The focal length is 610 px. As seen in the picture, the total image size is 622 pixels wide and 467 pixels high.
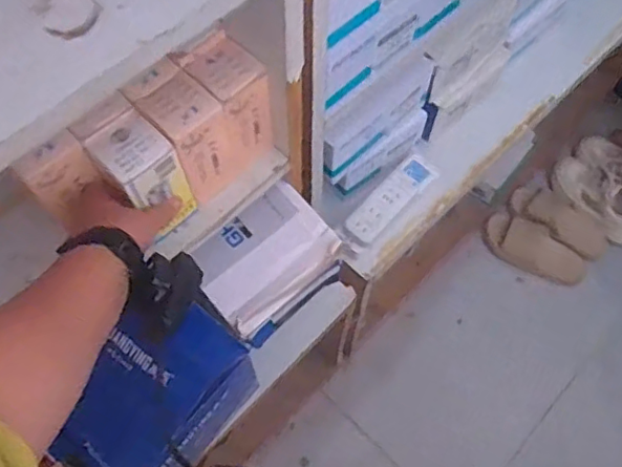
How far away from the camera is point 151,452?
24.50 inches

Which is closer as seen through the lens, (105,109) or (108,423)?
(105,109)

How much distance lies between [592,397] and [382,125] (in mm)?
911

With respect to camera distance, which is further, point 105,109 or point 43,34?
point 105,109

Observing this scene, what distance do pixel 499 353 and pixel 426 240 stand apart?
30.6cm

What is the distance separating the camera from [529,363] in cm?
138.0

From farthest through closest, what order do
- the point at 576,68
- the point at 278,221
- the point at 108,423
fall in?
the point at 576,68
the point at 278,221
the point at 108,423

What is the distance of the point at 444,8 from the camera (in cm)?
71.0

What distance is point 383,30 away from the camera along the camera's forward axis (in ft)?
2.094

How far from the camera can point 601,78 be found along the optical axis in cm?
150.0

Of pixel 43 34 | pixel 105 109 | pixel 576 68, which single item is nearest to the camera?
pixel 43 34

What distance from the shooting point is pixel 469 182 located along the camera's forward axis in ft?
3.227

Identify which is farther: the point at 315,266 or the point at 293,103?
the point at 315,266

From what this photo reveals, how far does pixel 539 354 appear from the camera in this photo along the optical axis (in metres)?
1.391

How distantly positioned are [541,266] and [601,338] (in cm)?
21.5

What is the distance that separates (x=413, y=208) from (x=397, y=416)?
22.70 inches

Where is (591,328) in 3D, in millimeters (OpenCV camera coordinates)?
(661, 225, 1409)

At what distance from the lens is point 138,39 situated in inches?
15.09

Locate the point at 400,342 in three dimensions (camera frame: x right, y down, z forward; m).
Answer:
(0.198, 0.241, 1.349)

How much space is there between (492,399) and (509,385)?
0.179 feet

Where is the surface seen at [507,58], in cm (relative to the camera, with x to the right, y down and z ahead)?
(31.9, -28.5, 97.3)

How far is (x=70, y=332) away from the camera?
40.4 centimetres

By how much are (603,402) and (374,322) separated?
0.551 meters
